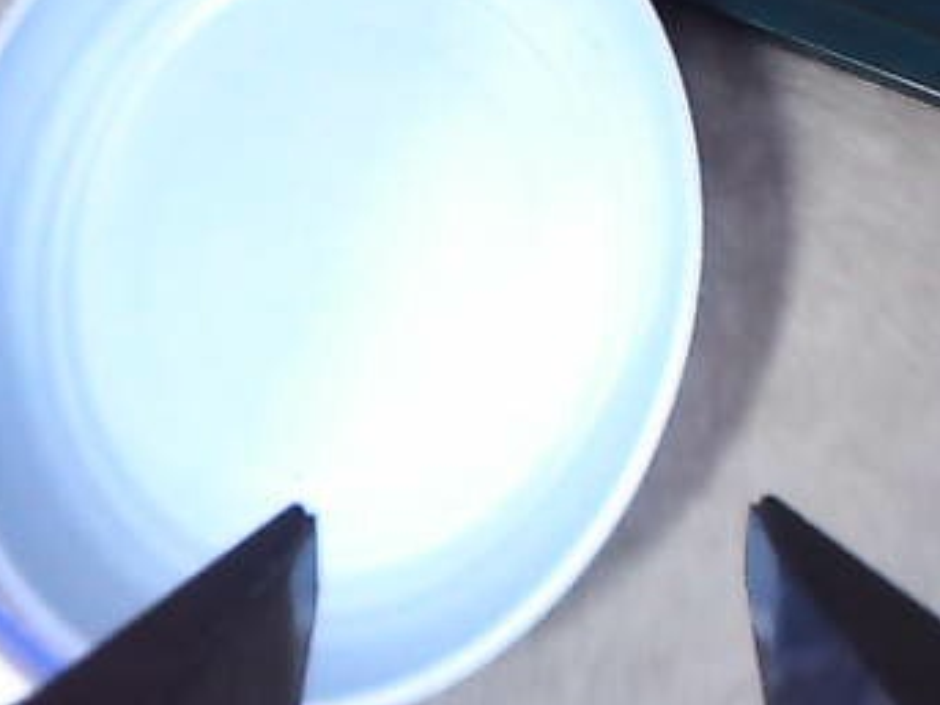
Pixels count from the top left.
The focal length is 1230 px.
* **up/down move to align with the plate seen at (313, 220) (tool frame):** Down 0.031m.
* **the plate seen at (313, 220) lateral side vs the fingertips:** Left.
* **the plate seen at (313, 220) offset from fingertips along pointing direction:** 0.175m.
